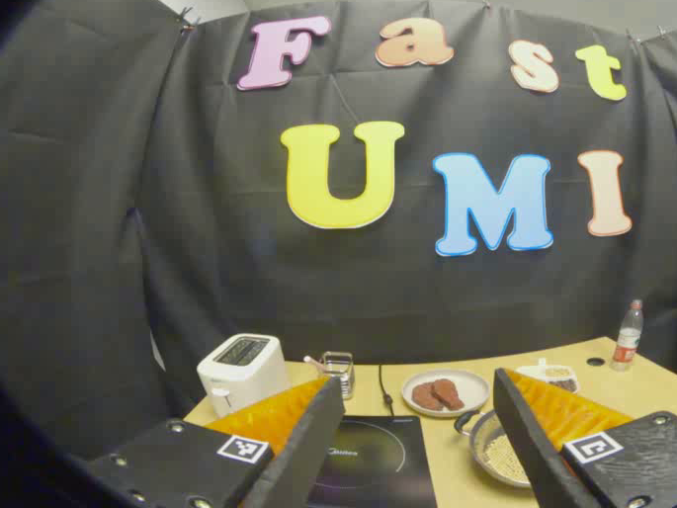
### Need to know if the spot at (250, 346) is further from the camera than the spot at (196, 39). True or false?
False.

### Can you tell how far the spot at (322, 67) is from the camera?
75.2 cm.

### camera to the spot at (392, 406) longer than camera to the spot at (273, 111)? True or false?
False.

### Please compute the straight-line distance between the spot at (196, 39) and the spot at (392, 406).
139.6 cm.

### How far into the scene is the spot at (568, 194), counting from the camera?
70.1 cm.

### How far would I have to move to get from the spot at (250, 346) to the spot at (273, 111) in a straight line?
66.9 cm.

